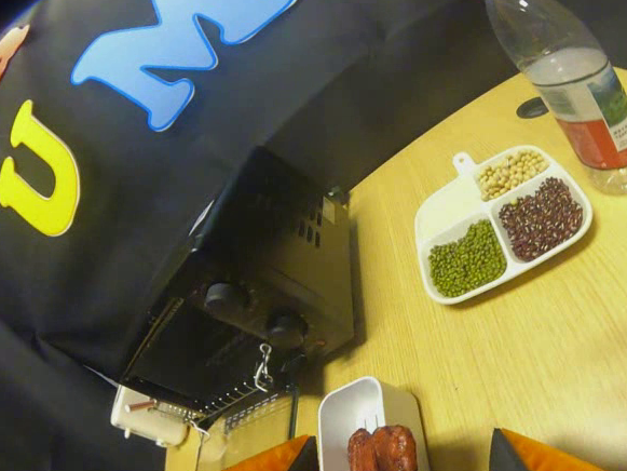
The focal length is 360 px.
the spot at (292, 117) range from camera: 49.7 cm
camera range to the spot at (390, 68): 43.4 cm
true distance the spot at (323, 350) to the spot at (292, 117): 37.5 cm
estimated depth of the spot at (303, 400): 35.5 cm
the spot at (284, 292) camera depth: 29.5 cm
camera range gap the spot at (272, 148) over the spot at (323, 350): 19.0 cm
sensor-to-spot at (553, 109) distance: 17.5 cm
